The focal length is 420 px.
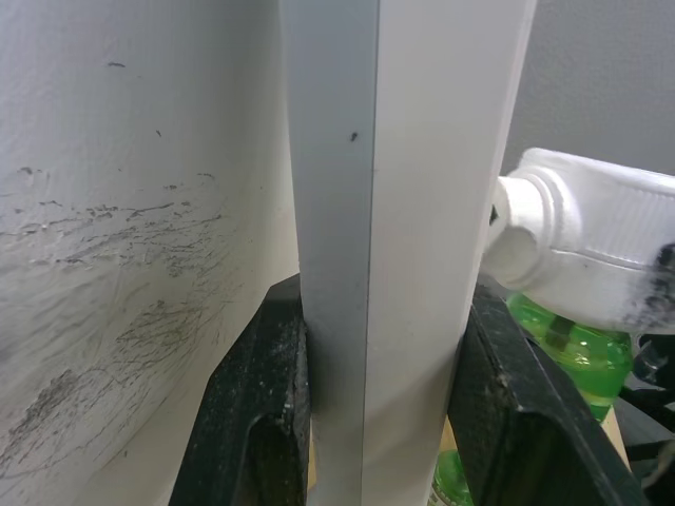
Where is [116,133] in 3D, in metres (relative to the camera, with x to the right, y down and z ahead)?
(-0.048, -0.026, 0.090)

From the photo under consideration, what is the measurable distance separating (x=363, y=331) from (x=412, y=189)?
24 mm

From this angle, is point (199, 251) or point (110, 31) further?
point (199, 251)

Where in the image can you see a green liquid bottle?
(571, 353)

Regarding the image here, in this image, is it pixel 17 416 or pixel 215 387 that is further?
pixel 17 416

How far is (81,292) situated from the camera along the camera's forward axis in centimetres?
9.3

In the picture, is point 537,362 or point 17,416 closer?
point 537,362

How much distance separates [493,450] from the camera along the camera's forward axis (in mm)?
61

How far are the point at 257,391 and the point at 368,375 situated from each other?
2.0 cm

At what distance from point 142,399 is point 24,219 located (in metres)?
0.069

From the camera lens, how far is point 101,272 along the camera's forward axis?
3.78 inches

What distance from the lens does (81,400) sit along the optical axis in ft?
0.335

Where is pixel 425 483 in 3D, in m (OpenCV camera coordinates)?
(0.020, 0.051, 0.091)

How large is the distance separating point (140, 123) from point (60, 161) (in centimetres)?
2.0

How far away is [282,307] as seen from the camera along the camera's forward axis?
75mm

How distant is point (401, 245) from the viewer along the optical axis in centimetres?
6.1

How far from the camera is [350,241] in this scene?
61mm

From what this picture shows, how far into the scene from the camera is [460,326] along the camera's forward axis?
6.8 cm
